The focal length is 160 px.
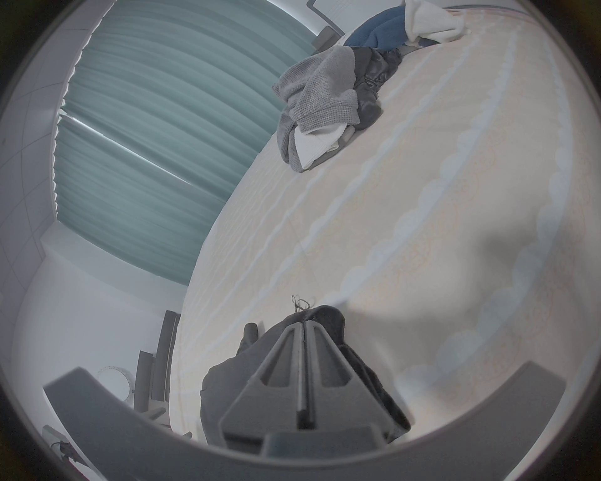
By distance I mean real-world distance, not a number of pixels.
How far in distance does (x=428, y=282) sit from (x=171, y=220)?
212.1cm

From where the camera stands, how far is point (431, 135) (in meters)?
0.10

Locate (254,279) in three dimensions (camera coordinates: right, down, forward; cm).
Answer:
(-7.1, 5.9, 24.1)

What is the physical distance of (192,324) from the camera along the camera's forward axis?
0.49 m

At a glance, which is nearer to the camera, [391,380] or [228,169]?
[391,380]

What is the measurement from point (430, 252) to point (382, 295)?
0.04m

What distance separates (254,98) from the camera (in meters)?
1.02

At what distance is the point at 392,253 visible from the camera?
4.02 inches

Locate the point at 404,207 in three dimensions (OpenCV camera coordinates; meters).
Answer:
(0.077, -0.025, 0.107)

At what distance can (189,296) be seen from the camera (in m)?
0.83

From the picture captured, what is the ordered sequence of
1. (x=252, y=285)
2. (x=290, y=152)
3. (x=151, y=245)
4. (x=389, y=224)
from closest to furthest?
(x=389, y=224) → (x=252, y=285) → (x=290, y=152) → (x=151, y=245)

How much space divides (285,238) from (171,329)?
252.6 cm

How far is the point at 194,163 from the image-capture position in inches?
48.50

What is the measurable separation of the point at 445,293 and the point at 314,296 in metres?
0.10

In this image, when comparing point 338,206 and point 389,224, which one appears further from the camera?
point 338,206

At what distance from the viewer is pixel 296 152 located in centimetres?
26.1

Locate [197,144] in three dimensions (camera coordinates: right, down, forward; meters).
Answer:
(-0.898, -0.839, 1.135)

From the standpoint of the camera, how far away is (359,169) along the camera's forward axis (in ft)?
0.53

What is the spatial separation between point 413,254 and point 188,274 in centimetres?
269.3

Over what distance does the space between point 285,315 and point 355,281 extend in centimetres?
8.2

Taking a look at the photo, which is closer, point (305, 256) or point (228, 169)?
point (305, 256)

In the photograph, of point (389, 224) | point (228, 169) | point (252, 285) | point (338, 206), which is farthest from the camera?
point (228, 169)

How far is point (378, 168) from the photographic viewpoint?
5.52 inches
